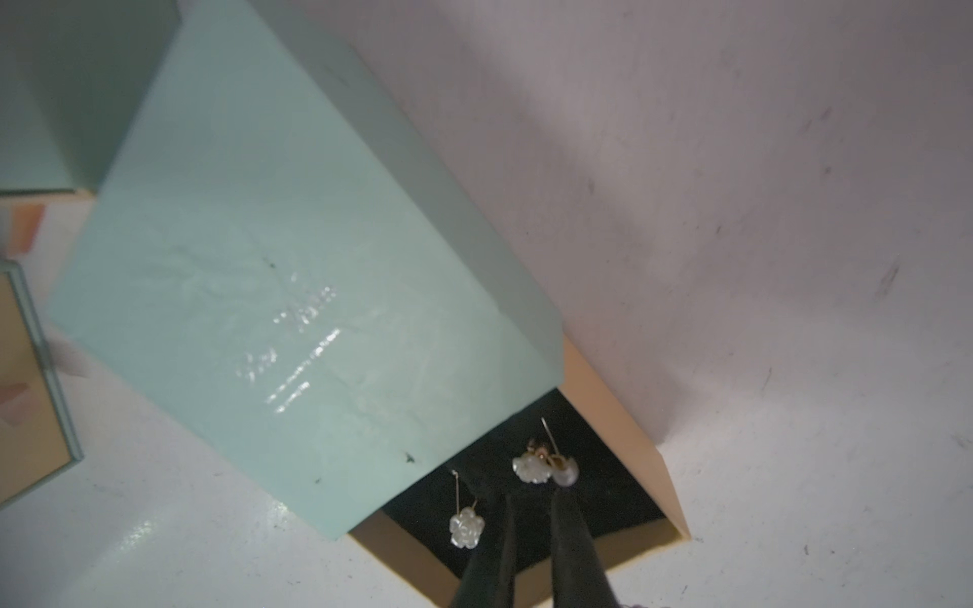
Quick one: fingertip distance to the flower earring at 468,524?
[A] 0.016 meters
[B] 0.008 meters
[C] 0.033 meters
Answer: [C]
